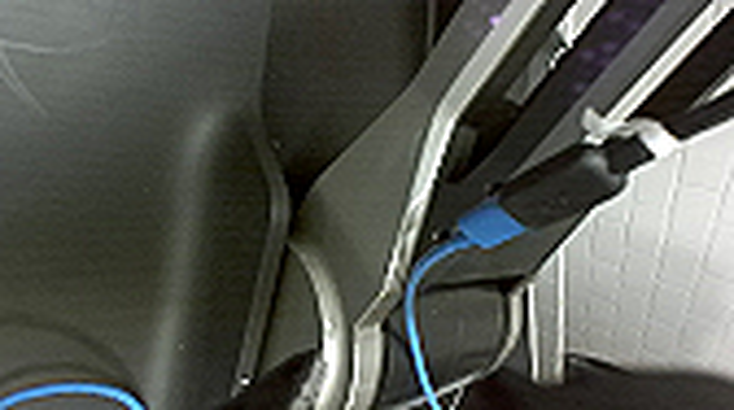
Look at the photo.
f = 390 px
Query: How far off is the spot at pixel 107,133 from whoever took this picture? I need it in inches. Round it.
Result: 7
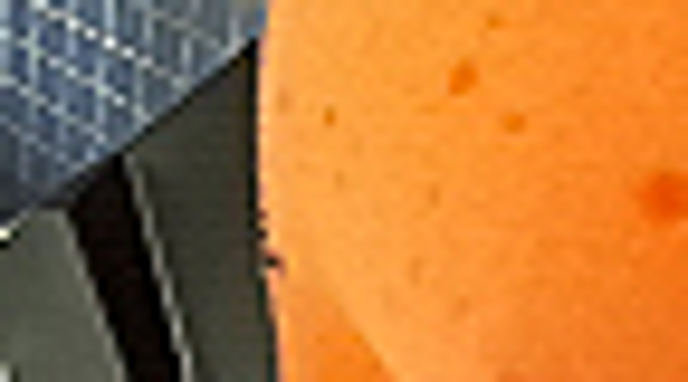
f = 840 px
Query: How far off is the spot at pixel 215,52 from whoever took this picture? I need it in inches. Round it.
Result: 30
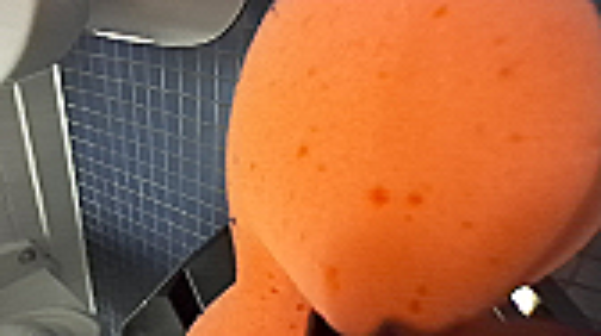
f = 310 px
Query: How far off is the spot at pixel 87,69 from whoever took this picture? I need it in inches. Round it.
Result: 33
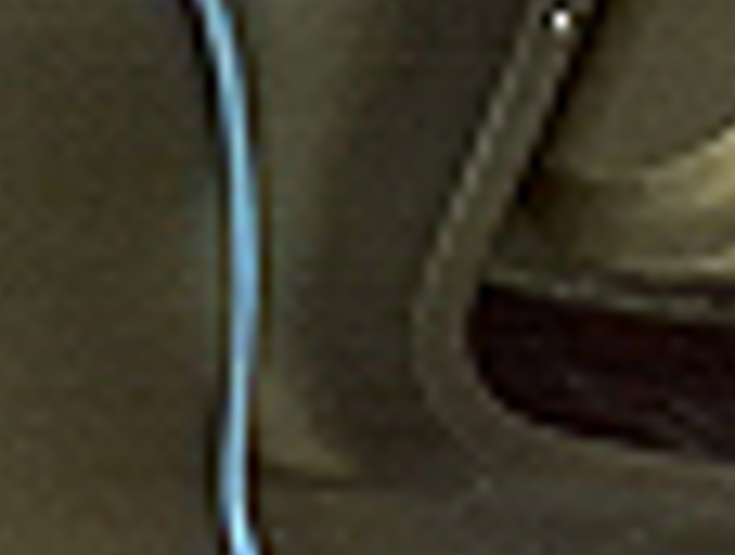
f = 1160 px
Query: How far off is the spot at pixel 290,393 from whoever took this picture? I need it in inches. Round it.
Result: 8
